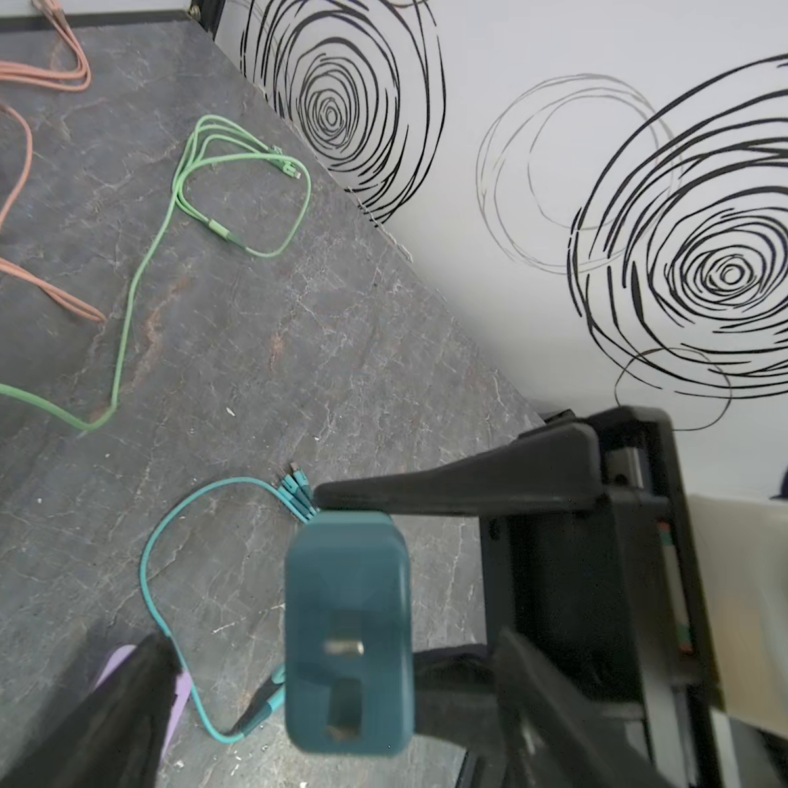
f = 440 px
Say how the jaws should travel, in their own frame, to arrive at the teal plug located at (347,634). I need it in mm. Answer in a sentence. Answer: From the current fingertip position, the teal plug located at (347,634) is reached by moving 3 millimeters to the right, 8 millimeters up and 2 millimeters back.
